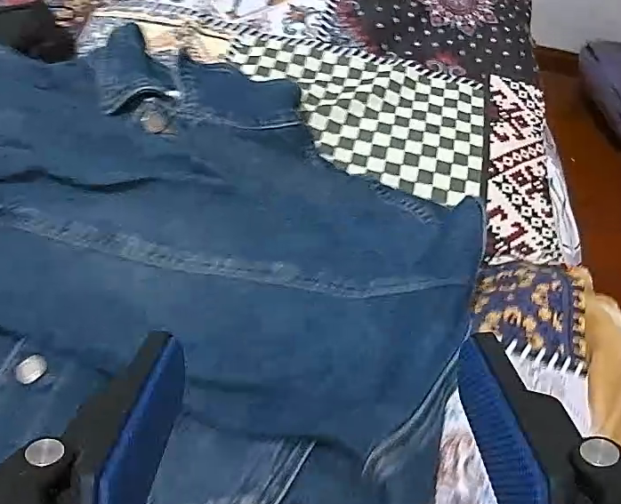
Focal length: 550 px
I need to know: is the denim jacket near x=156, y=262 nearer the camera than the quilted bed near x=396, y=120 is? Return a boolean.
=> True
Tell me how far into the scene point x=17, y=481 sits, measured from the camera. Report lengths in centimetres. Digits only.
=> 6.8
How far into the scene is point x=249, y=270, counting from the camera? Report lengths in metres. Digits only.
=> 0.328
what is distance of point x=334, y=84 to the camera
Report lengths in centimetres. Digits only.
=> 51.2
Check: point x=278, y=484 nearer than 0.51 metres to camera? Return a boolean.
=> True
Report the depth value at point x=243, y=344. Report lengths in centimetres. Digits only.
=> 29.6
